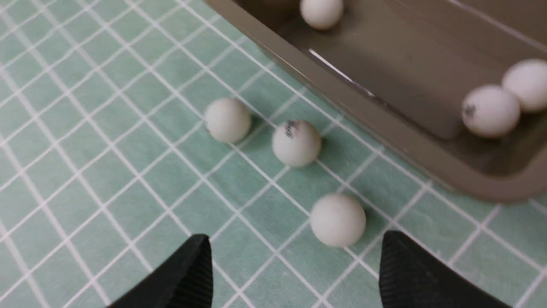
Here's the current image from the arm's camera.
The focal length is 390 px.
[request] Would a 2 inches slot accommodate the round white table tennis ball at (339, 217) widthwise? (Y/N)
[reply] Y.
